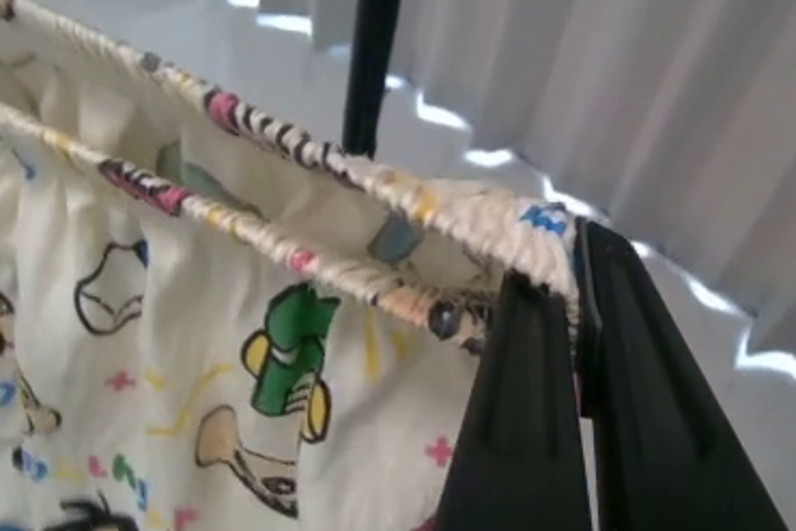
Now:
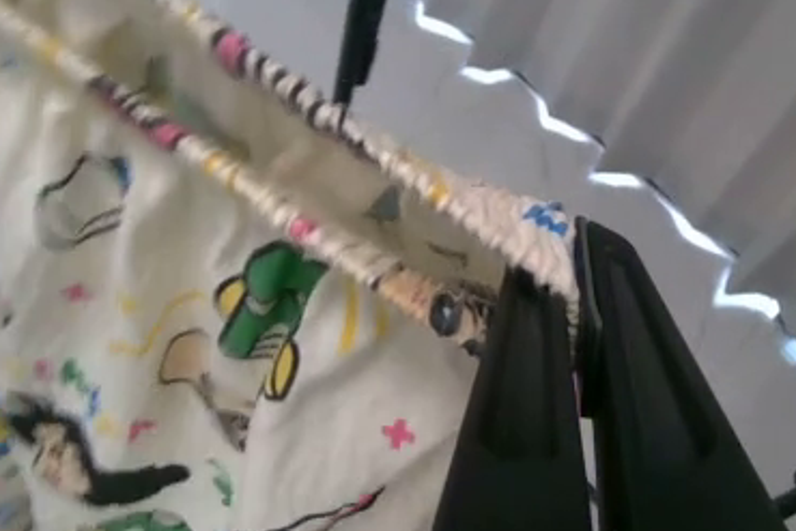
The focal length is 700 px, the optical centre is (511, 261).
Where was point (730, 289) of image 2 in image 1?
[751, 349]
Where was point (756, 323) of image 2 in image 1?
[782, 383]
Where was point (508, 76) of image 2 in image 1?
[510, 157]
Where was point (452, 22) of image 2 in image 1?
[452, 109]
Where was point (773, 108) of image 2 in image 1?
[775, 167]
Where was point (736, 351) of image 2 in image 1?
[764, 413]
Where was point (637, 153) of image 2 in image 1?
[645, 220]
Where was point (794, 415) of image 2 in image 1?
out of view
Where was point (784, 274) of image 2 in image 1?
out of view
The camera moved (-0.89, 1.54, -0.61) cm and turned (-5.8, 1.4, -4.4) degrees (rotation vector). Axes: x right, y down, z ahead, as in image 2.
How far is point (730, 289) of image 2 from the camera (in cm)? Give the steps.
Match in image 1: (751, 349)
Lens distortion: small
Corrected for the turn = (751, 349) rotated by (5.8, -1.4, 4.4) degrees = (725, 294)
Parallax in x = 725 - 730 = -5 px, too small to triangulate
Estimated depth ≈ 152.8 cm
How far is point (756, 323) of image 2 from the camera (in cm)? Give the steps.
Match in image 1: (782, 383)
Lens distortion: small
Corrected for the turn = (782, 383) rotated by (5.8, -1.4, 4.4) degrees = (752, 330)
Parallax in y = 330 - 323 = 7 px, too small to triangulate
Estimated depth ≈ 151.2 cm
